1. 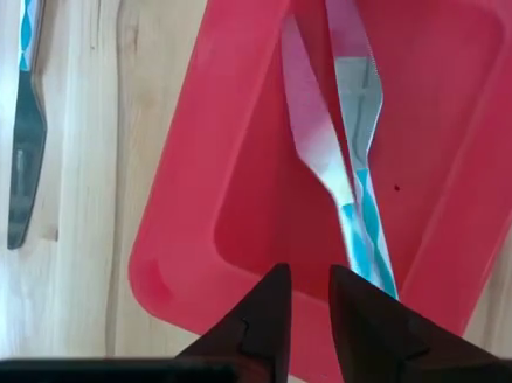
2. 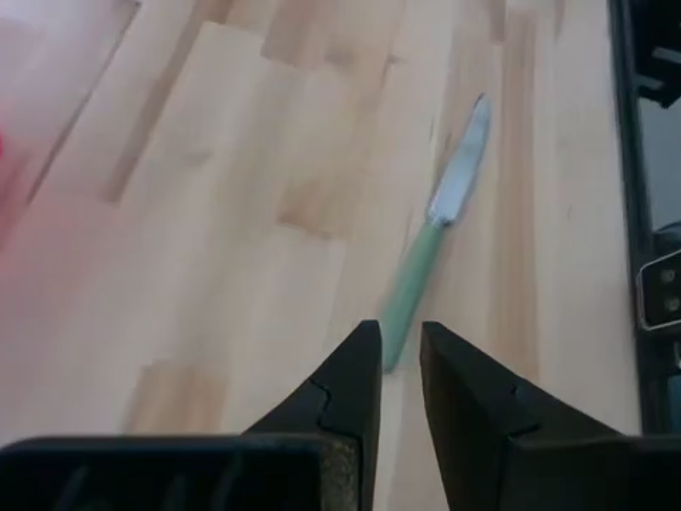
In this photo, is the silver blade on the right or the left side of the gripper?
right
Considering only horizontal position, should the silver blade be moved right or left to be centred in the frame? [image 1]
right
